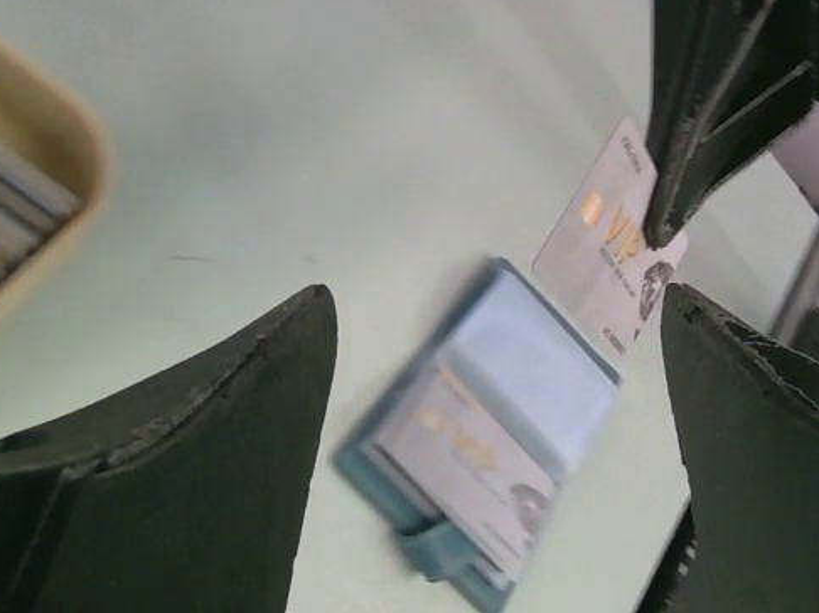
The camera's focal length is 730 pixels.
1. Tell me the distance from the camera to the card @ (x=449, y=445). Use a full sentence.
The camera is separated from the card @ (x=449, y=445) by 33.7 centimetres.
2. Measure the card @ (x=449, y=445) for me, longest side. Use a full sentence.
The span of the card @ (x=449, y=445) along its longest direction is 8.8 centimetres.
